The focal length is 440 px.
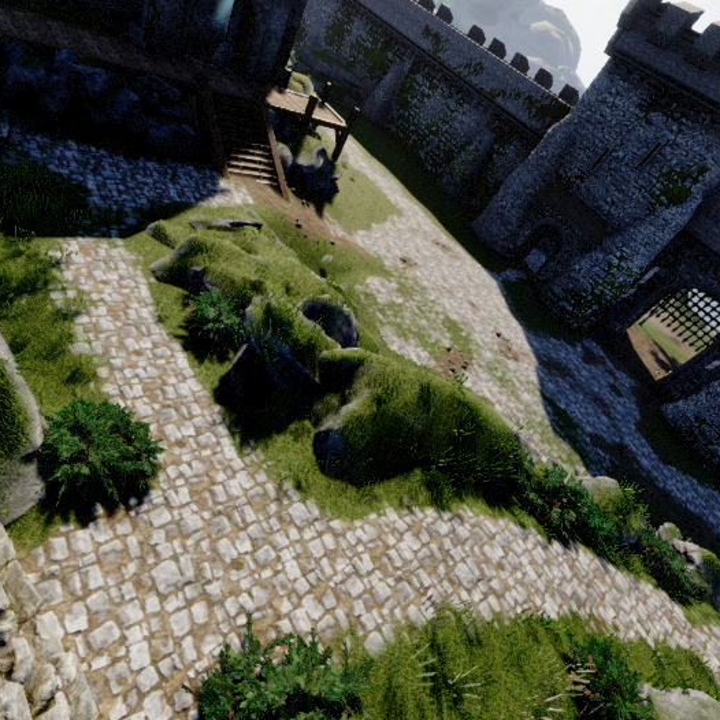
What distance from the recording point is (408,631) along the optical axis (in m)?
8.47

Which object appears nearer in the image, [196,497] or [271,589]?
[271,589]

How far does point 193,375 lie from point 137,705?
254 inches

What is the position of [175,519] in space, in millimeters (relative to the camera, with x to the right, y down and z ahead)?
(-3426, 2949, 8048)

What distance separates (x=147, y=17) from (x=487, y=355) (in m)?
22.2

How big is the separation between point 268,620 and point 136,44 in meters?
23.4

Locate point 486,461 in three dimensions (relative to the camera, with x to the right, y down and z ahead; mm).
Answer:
(3542, 2862, 12582)

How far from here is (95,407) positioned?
27.0 feet

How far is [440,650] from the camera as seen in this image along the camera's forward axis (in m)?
8.50

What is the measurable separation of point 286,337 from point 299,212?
12.3m

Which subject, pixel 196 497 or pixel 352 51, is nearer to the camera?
pixel 196 497

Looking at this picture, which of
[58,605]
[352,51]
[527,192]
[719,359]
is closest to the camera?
[58,605]

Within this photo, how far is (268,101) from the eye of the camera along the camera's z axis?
71.5ft

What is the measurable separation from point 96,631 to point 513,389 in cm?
1955

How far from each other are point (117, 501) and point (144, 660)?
8.59 ft

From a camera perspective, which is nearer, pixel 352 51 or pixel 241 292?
pixel 241 292

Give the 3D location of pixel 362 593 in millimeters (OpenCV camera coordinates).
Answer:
(21, 4512, 8598)

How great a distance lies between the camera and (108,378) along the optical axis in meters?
9.55

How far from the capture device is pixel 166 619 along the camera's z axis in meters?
6.88

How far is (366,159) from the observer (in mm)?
35840

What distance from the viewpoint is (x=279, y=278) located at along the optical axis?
14.6m

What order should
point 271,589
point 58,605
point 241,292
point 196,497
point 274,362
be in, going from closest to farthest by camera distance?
point 58,605 < point 271,589 < point 196,497 < point 274,362 < point 241,292

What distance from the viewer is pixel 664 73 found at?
2638 cm
